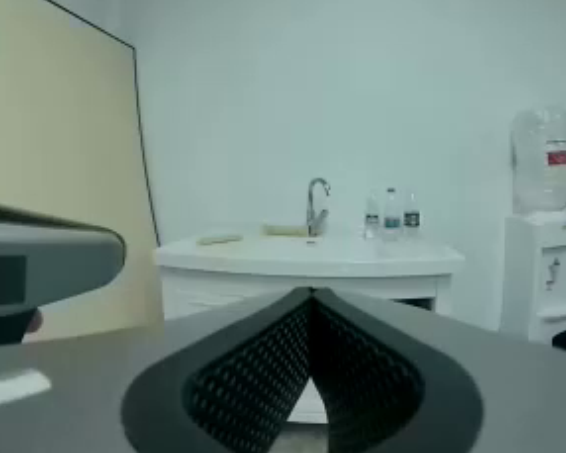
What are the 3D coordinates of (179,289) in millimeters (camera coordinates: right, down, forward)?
(-365, 230, 1073)

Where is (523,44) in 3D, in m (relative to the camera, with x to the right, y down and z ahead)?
(1.226, -0.868, 1.037)

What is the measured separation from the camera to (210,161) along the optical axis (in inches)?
57.93

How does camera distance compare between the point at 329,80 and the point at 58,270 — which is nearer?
the point at 58,270

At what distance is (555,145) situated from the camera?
0.912 meters

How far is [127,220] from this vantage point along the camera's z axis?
4.637 feet

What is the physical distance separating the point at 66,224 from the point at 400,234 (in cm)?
121.1

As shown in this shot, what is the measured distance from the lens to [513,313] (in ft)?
3.881

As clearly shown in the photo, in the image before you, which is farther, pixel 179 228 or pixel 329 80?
pixel 179 228

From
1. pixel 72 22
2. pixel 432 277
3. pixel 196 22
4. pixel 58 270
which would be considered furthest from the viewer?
pixel 196 22

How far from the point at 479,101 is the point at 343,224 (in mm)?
896

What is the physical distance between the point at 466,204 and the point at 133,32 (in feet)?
6.758

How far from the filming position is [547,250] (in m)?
0.971

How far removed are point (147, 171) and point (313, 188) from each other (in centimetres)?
90.0

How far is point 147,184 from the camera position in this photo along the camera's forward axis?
1.563m

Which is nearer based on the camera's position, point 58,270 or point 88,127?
point 58,270

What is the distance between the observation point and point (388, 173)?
4.280ft

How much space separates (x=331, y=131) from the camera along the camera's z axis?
1325 millimetres

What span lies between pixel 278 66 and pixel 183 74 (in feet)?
1.729

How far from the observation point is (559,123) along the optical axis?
35.03 inches

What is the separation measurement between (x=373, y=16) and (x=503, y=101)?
78.8cm

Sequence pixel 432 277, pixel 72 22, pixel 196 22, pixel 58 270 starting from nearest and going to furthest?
pixel 58 270, pixel 432 277, pixel 72 22, pixel 196 22

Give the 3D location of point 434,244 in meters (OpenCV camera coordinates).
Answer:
(0.560, 0.086, 1.054)
